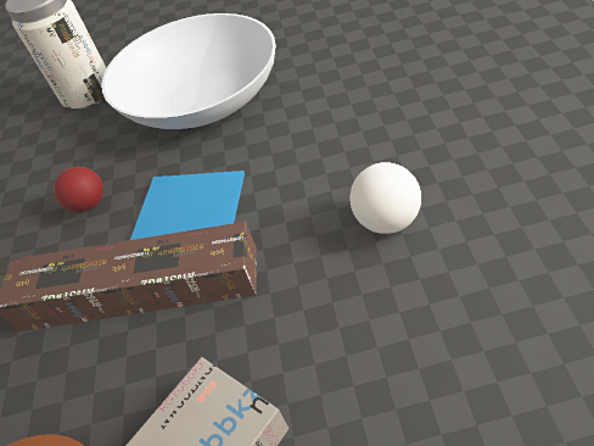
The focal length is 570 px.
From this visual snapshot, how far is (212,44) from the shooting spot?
0.674 m

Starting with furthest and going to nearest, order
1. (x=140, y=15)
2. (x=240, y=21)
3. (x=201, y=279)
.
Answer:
(x=140, y=15) → (x=240, y=21) → (x=201, y=279)

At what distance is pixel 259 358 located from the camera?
417mm

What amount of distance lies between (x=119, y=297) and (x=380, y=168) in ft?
0.730

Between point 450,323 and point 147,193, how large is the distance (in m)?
0.306

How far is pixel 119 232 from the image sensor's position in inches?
20.81

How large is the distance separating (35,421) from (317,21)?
0.526 meters

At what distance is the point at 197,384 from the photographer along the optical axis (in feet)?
1.239

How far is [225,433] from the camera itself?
35.3 cm

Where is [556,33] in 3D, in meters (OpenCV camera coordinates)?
(0.282, -0.205, 0.598)

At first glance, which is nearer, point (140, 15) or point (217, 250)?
point (217, 250)

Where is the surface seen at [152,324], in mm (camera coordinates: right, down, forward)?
(-112, 79, 455)

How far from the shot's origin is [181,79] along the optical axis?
665 millimetres

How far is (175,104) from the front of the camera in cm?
63.7

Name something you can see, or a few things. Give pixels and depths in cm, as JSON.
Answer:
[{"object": "ball", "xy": [385, 198], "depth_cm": 42.7}, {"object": "tile", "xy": [189, 202], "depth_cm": 53.0}, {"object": "bowl", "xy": [190, 71], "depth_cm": 67.2}]

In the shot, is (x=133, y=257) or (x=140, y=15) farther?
(x=140, y=15)

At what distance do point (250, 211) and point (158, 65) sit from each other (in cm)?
26.1

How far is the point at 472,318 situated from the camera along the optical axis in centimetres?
40.4
